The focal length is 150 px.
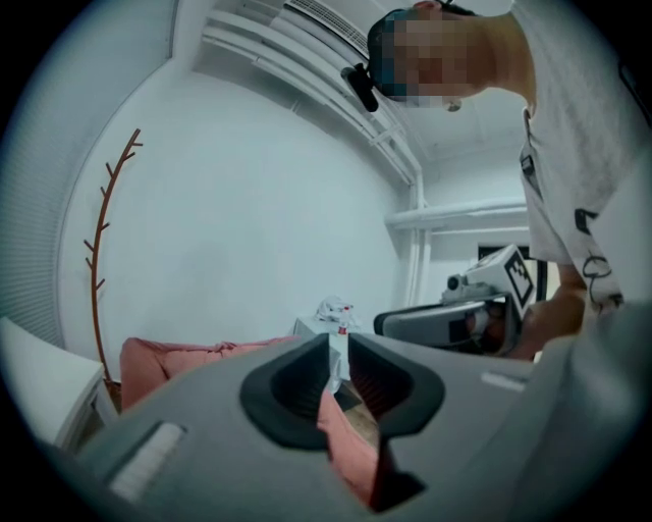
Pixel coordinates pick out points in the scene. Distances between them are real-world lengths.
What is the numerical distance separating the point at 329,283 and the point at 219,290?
96.6 cm

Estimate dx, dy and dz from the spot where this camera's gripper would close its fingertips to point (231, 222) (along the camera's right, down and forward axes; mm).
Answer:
(-694, -326, 834)

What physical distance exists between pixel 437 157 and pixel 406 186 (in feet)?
2.320

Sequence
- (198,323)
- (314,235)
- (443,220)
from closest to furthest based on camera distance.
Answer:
(198,323)
(314,235)
(443,220)

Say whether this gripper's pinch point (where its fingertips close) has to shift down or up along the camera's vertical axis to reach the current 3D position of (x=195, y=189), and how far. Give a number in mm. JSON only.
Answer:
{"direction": "up", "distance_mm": 534}

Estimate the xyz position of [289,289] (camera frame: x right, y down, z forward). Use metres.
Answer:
(-0.340, 0.229, 1.252)

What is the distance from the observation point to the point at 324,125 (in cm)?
139.4

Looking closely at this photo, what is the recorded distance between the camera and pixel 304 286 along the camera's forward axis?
4.392 feet

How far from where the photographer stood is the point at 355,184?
171.7 cm

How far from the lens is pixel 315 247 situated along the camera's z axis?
1397mm

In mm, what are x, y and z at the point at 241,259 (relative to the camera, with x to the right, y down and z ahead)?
(-628, -17, 1003)

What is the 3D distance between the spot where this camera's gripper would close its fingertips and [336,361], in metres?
0.854

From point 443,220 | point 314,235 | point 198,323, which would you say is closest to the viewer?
point 198,323

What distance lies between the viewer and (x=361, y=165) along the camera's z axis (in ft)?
5.858

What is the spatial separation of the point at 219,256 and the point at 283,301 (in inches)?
23.66

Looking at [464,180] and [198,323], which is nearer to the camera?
[198,323]

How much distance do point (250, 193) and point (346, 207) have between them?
39.66 inches

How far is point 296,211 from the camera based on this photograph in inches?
49.74

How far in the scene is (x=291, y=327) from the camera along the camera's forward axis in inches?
49.85

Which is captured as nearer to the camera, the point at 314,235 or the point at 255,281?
the point at 255,281

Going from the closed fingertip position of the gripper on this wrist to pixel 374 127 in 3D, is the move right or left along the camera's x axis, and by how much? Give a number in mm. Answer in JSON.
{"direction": "right", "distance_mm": 488}

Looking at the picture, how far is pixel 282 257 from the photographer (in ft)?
3.955

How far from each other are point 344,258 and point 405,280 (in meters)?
1.259

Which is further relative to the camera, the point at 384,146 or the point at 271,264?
the point at 384,146

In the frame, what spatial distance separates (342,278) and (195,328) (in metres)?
1.371

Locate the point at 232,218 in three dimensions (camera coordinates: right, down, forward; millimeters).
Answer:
(-680, -301, 946)

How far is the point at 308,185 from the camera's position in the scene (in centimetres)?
131.9
